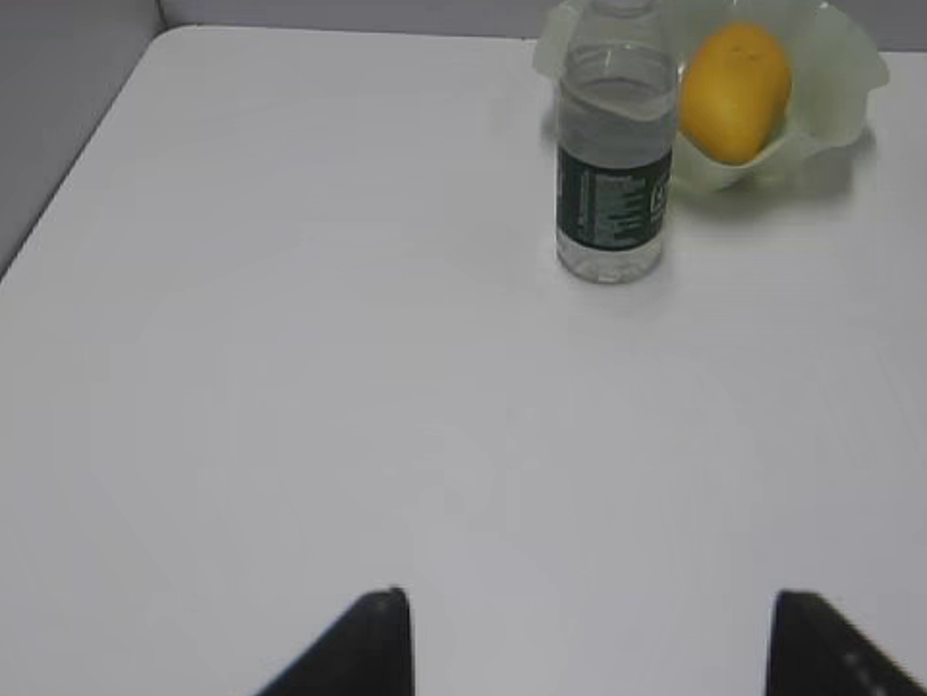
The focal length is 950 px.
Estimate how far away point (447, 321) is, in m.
0.496
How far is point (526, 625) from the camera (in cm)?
37.8
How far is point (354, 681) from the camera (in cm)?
9.3
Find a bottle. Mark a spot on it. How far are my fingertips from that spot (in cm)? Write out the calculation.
Where the fingertips would meet: pixel (585, 657), depth ≈ 12.0 cm
Bottle: pixel (620, 76), depth ≈ 42.9 cm
Ahead = object depth − fingertip depth = 42.9 − 12.0 = 30.9 cm
Right of the fingertips ≈ 2.1 cm
Down from the fingertips ≈ -18.0 cm
Straight-line distance = √(ahead² + right² + down²) = √(30.9² + 2.1² + (-18.0)²) = 35.8 cm
